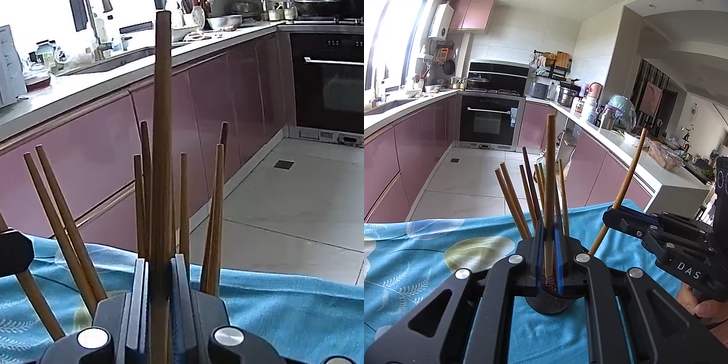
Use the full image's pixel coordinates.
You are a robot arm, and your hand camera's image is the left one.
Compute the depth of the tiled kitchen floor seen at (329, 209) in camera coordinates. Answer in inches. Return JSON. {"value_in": 64.8}
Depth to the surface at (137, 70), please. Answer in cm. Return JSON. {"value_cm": 116.3}
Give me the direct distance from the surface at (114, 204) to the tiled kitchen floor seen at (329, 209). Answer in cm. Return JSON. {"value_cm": 105.6}
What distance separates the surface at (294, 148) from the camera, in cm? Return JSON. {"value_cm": 228.0}
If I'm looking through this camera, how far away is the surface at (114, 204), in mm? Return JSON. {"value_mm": 1181}
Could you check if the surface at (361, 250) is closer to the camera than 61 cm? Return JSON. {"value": false}
